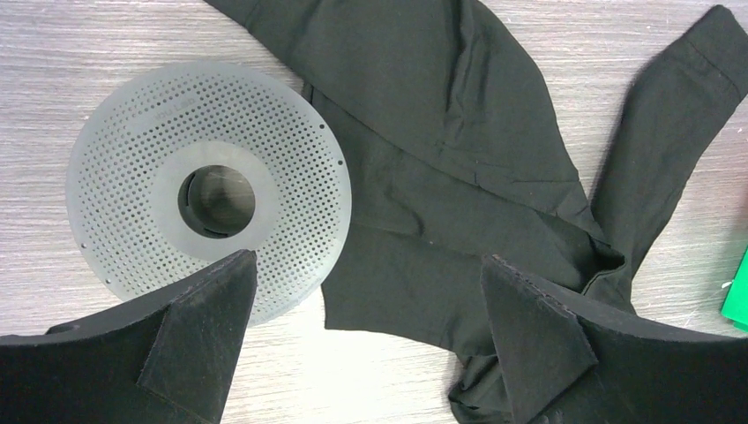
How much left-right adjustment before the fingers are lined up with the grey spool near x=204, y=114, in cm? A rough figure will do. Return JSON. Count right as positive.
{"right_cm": -12}
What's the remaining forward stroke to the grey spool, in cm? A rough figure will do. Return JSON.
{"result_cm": 14}
